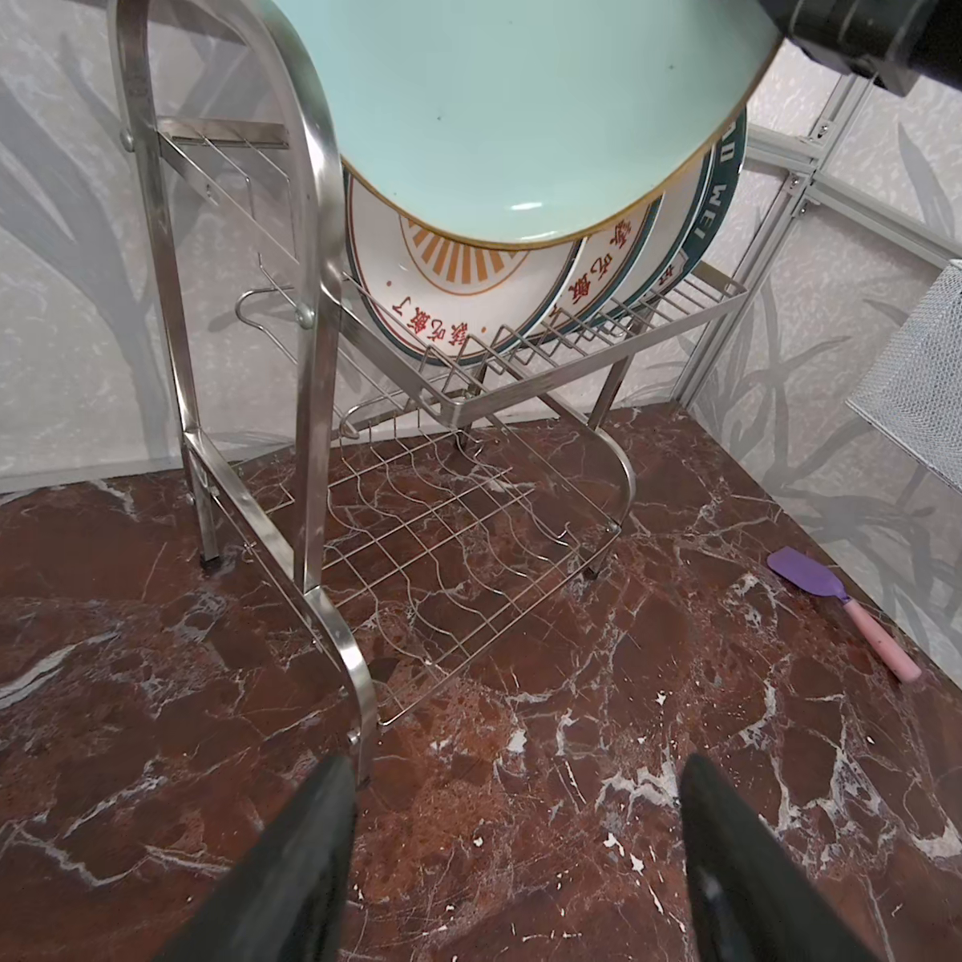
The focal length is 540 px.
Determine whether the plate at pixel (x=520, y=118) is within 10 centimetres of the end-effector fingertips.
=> no
